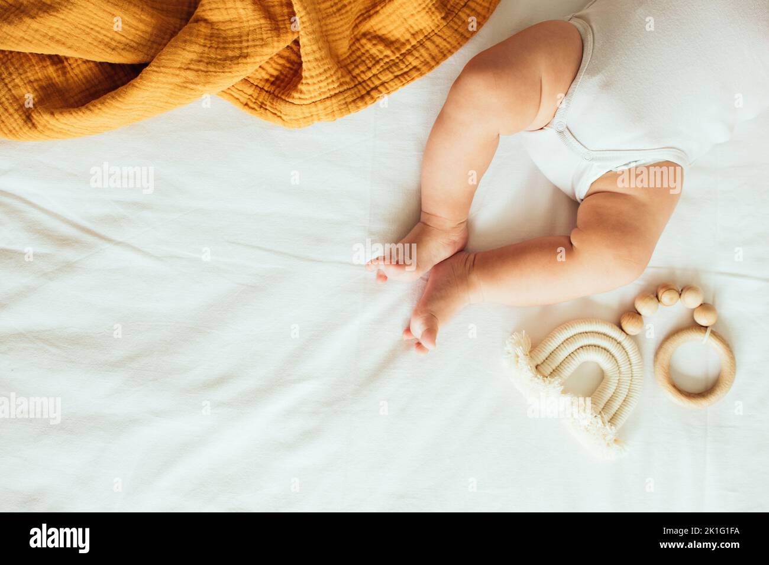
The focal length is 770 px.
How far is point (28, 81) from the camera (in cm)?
60.0
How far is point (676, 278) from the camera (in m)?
0.666
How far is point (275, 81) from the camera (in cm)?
63.1
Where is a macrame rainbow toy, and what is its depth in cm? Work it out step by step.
Pixel: (614, 366)
Edges: (520, 390), (723, 338)
Apparent size = √((723 − 520)² + (390 − 338)²) = 210 px
Real size ≈ 17.7 cm
Depth = focal length × real size / apparent size = 770 × 17.7 / 210 = 64.9 cm
